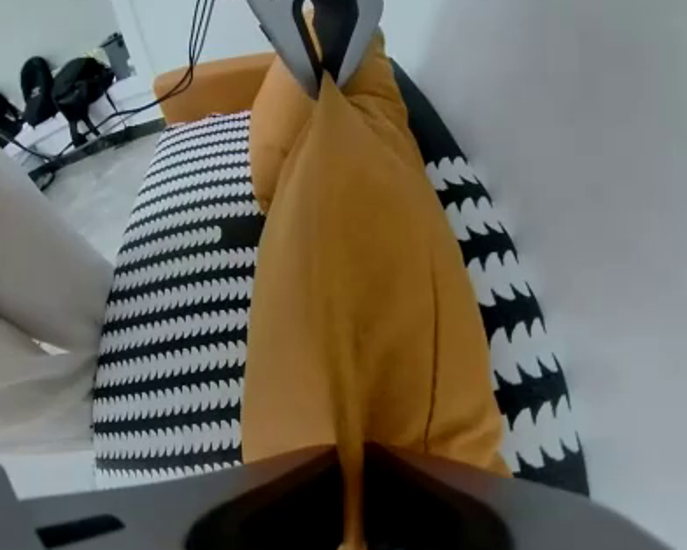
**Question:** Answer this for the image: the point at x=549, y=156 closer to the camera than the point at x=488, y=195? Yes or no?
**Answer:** yes

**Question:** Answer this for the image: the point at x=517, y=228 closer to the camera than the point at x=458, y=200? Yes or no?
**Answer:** yes

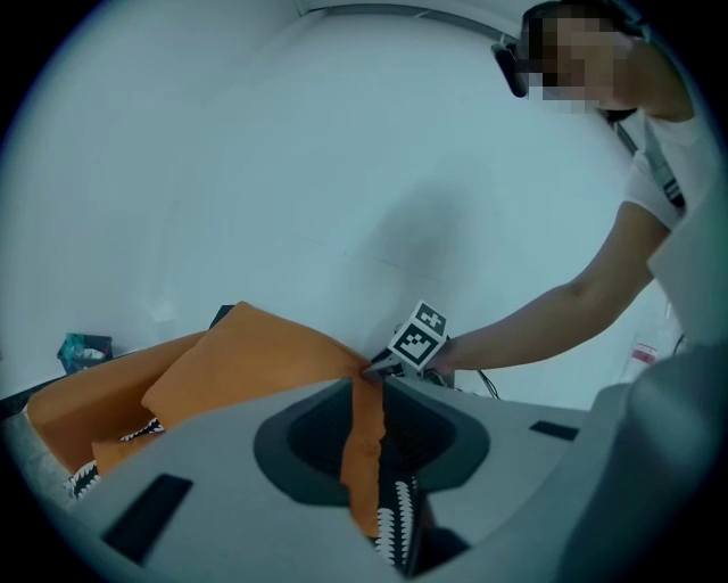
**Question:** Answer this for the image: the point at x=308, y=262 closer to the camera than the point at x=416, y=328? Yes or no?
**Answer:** no

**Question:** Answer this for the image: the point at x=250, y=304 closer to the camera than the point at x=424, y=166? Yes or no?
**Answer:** no

